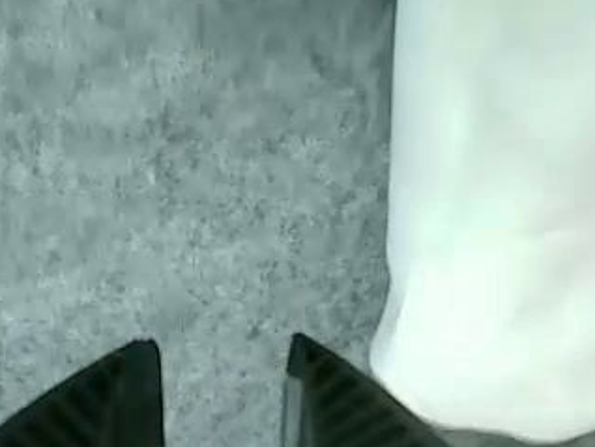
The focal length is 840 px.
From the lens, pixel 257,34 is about 6.4 inches away.
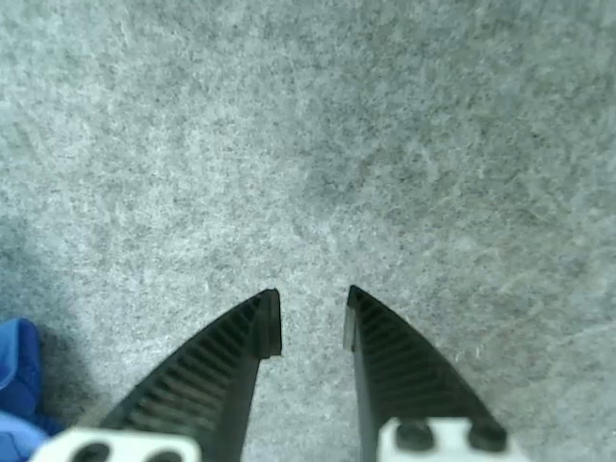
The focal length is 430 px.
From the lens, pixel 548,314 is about 6.7 inches away.
